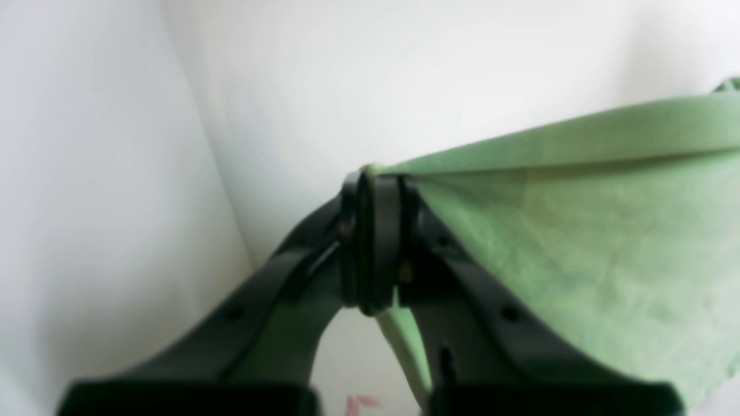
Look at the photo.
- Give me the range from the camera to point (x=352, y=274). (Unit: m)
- 0.100 metres
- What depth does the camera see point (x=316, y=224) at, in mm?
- 94 millimetres
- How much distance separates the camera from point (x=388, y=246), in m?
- 0.097 metres
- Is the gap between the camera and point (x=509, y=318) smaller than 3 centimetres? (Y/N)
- N
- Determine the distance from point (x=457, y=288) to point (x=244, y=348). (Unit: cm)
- 4.5 centimetres
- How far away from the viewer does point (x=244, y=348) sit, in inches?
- 2.2 inches
